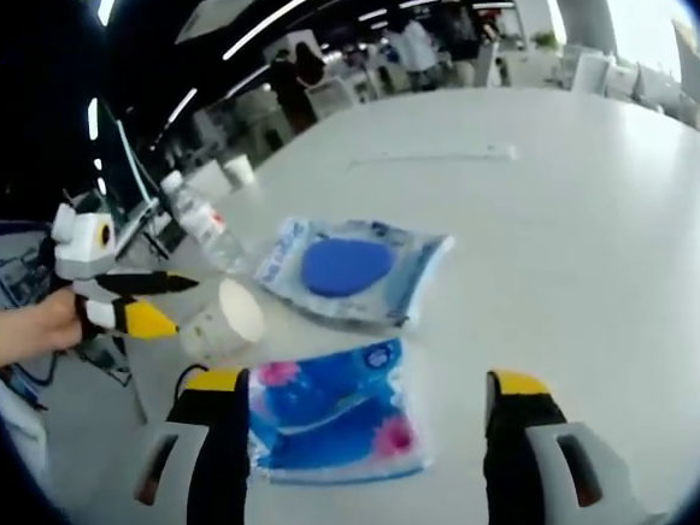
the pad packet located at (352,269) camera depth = 25.6 cm
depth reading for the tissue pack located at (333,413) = 14.2 cm
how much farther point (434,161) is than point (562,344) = 24.0 cm
